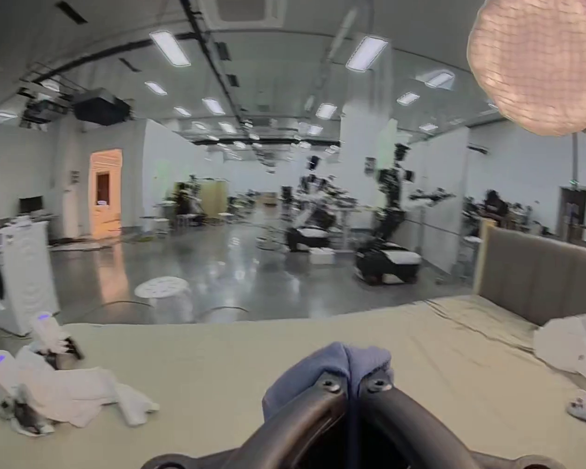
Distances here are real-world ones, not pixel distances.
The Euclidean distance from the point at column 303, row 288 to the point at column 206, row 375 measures 2.04 metres.
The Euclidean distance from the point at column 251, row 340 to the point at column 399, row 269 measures 2.07 metres.
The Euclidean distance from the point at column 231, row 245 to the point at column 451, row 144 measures 3.81 metres.
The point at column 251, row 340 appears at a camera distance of 0.83 metres.
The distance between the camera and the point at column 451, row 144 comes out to 2.53 metres.
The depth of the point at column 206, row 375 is 0.64 metres.
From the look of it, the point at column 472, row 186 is 7.45 metres from the camera.
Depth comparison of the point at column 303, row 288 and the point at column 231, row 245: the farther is the point at column 231, row 245.
